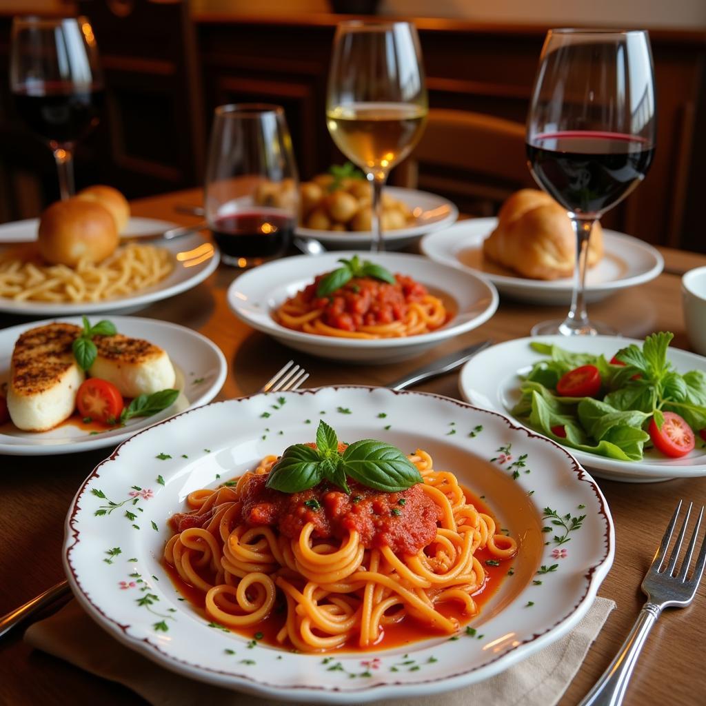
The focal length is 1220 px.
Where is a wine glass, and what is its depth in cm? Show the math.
Position in the image: (590, 137)
Edge pixels: (571, 334), (600, 31)
Span in pixels = √((600 − 571)² + (334 − 31)²) = 304 px
True span ≈ 20.9 cm
Distance from the camera = focal length × true span ÷ span in pixels = 1220 × 20.9 ÷ 304 = 83.9 cm
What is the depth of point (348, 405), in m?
0.737
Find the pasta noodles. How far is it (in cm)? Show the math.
Position in the image: (333, 565)
Edge pixels: (167, 562), (513, 554)
Span in pixels = √((513 − 167)² + (562 − 554)²) = 346 px
True span ≈ 18.0 cm
Distance from the camera = focal length × true span ÷ span in pixels = 1220 × 18.0 ÷ 346 = 63.5 cm
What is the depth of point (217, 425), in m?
0.720
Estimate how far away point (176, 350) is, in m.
0.847
